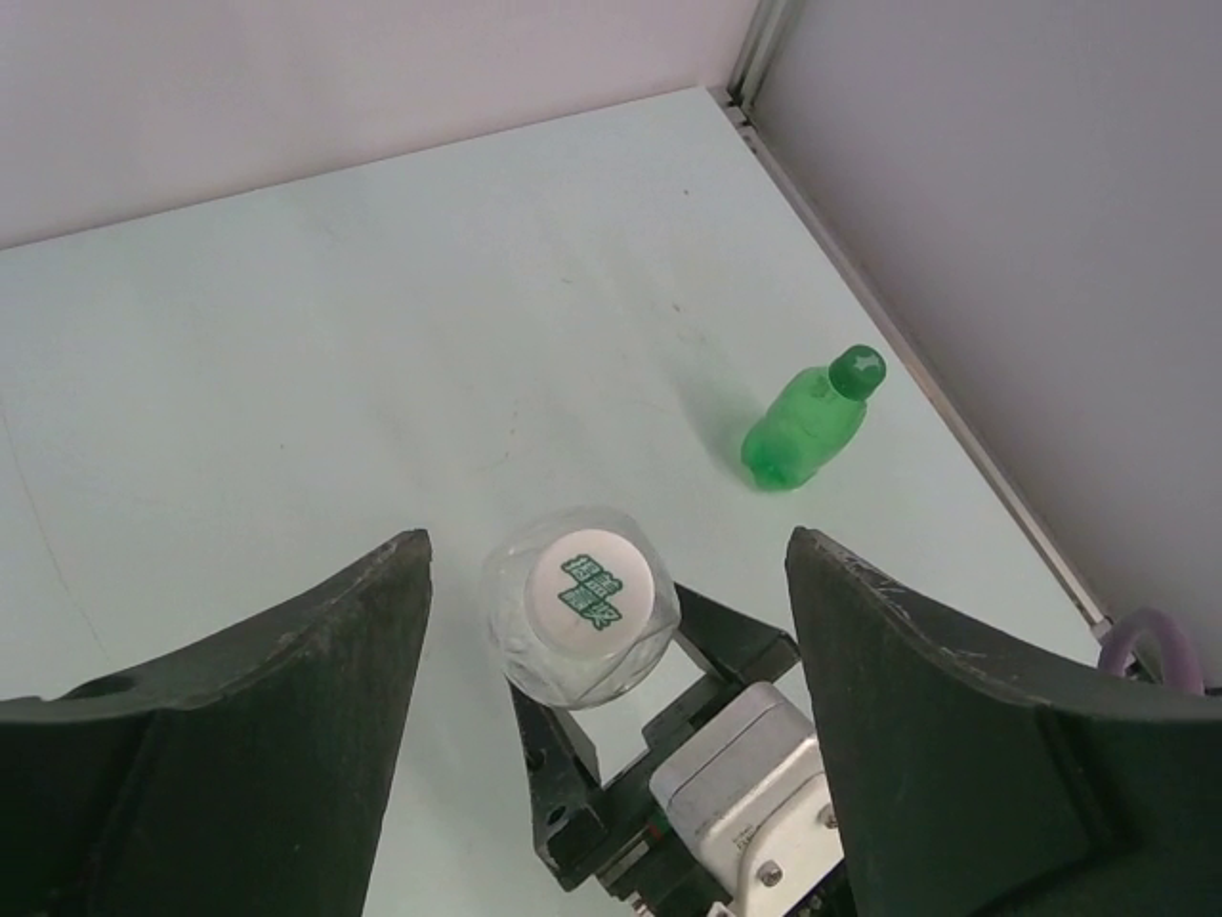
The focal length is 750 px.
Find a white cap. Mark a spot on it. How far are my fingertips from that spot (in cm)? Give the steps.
Where the fingertips would meet: at (608, 553), depth ≈ 14.9 cm
White cap: at (592, 581), depth ≈ 17.0 cm
Ahead = object depth - fingertip depth = 17.0 - 14.9 = 2.1 cm
Right of the fingertips ≈ -0.4 cm
Down from the fingertips ≈ 0.9 cm
Total distance = √(ahead² + right² + down²) = √(2.1² + (-0.4)² + 0.9²) = 2.3 cm
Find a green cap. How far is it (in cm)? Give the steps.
Pixel: (860, 371)
Opposite edges: (838, 392), (877, 352)
Size in the image = √((877 - 838)² + (392 - 352)²) = 56 px
Physical size ≈ 3.4 cm
Depth = focal length × physical size / size in the image = 750 × 3.4 / 56 = 45.5 cm
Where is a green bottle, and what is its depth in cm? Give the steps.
Pixel: (816, 415)
Opposite edges: (783, 390), (846, 442)
Size in the image = √((846 - 783)² + (442 - 390)²) = 82 px
Physical size ≈ 5.8 cm
Depth = focal length × physical size / size in the image = 750 × 5.8 / 82 = 53.0 cm
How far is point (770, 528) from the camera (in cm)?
58.6
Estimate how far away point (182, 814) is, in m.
0.07
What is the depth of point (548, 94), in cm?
69.6
